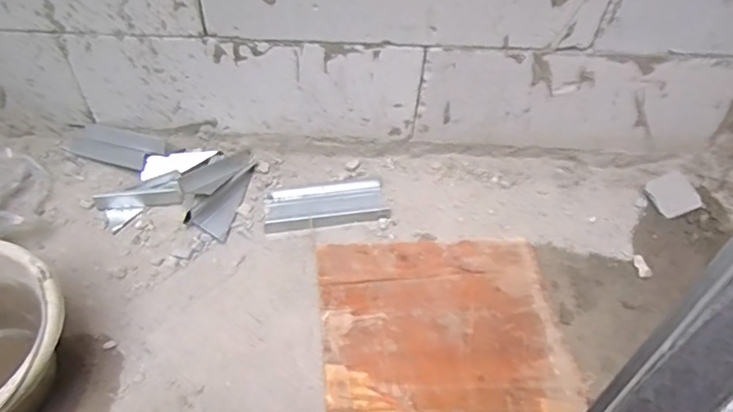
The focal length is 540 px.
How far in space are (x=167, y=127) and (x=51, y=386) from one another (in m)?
0.487

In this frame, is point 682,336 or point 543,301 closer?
point 682,336

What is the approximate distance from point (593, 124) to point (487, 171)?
194 mm

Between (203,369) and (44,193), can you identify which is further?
(44,193)

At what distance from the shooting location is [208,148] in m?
1.014

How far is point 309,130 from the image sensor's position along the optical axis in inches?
39.74

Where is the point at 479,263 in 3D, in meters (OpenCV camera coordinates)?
(0.179, 0.091, 0.872)

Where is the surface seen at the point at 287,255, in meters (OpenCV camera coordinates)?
(-0.131, 0.082, 0.882)

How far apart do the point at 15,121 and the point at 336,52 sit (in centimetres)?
65.8

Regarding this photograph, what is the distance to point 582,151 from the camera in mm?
1025

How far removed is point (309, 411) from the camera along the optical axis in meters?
0.716

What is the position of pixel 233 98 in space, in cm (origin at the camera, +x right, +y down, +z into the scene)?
(-23.9, -19.2, 94.6)

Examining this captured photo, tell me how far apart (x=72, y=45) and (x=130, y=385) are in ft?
1.805

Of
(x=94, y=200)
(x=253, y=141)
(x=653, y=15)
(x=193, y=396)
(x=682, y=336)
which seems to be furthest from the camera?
(x=253, y=141)

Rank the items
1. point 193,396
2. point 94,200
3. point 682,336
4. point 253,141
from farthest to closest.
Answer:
point 253,141, point 94,200, point 193,396, point 682,336

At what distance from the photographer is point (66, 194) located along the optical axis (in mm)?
933

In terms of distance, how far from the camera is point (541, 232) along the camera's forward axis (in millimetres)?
955

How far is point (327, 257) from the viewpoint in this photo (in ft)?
2.873

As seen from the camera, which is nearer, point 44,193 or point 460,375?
point 460,375

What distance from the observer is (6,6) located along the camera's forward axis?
81.0 cm

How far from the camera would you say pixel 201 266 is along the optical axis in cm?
85.6

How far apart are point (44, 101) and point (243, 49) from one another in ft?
1.461

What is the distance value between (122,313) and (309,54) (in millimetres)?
502
